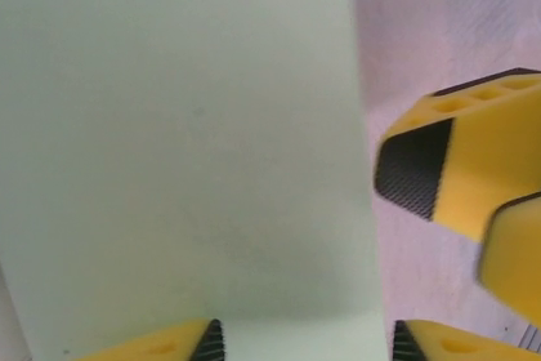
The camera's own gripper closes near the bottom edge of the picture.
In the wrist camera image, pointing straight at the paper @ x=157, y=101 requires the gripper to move up.
